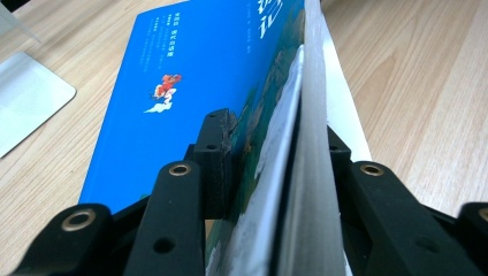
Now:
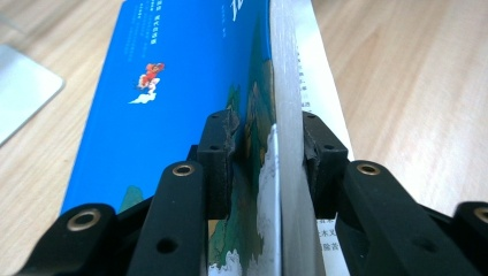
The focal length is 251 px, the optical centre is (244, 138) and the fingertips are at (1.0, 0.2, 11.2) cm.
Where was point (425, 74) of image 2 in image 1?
[444, 100]
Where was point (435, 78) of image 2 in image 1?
[455, 106]
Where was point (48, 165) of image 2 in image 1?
[54, 175]
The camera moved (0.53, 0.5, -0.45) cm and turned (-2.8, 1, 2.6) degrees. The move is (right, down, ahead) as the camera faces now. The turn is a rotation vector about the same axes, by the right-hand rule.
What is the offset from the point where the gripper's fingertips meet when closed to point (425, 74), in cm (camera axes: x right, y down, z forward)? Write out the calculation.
Match in image 1: (444, 100)
Lens distortion: small
Corrected for the turn = (444, 100) rotated by (2.8, -1, -2.6) degrees = (437, 79)
Disparity in x = 437 − 425 = 12 px
Pixels from centre = 437 − 244 = 193 px
Depth = (focal length × move right − pixels from centre × move ahead) / disparity = (251 × 0.53 − 193 × (-0.45)) / 12 = (133.03 − (-86.85)) / 12 = 219.88 / 12 = 18.3 cm
Right of the camera ≈ 13.4 cm
Down from the camera ≈ -4.7 cm
From the fingertips = (right, down, depth) − fingertips = (13.4, -4.7, 18.3) − (1.0, 0.2, 11.2) = (12.4, -4.9, 7.1) cm
Is that point where the fingertips would close? no
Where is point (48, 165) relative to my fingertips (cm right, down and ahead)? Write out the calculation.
Match in image 1: (54, 175)
Lens distortion: small
Corrected for the turn = (54, 175) rotated by (2.8, -1, -2.6) degrees = (50, 172)
Disparity in y = 172 − 165 = 7 px, too small to triangulate
Depth ≈ 19.6 cm
Right of the camera = (x − centre x) × depth / focal length = (48 − 244) × 19.6 / 251 = -15.3 cm
Down from the camera = (y − centre y) × depth / focal length = (165 − 138) × 19.6 / 251 = 2.1 cm
From the fingertips = (right, down, depth) − fingertips = (-15.3, 2.1, 19.6) − (1.0, 0.2, 11.2) = (-16.3, 1.9, 8.4) cm
Is that point where the fingertips would close? no
